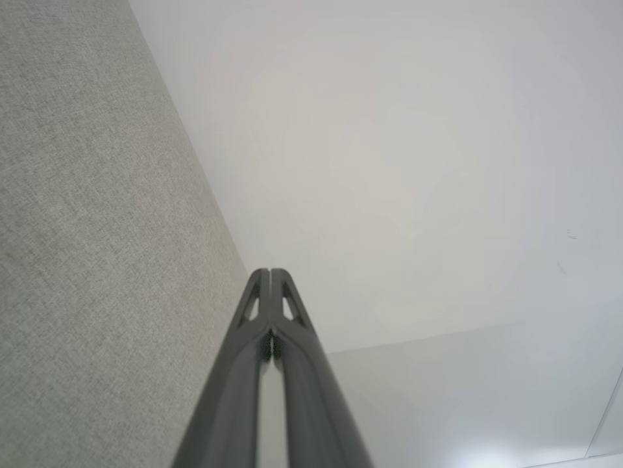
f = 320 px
Compute the depth of pixel x=267, y=65 in camera coordinates. Answer in centimetres. roughly 52.3 cm
What's the distance to pixel x=416, y=162 from the camera position, in centimetres? roughly 60.9 cm
Which one's further back, pixel x=202, y=273 or pixel x=134, y=393? pixel x=202, y=273
How far away does pixel x=233, y=216 sit from the point where this was shot, in centimetres? roughly 66.4 cm
how far is pixel x=202, y=273 from pixel x=134, y=393 in real life
Answer in centimetres. roughly 14.2 cm
Give me the range from the camera to pixel x=283, y=199. Answer in centimetres. roughly 65.0 cm
camera to pixel x=43, y=404 distance pls
Answer in centimetres. roughly 14.2 cm
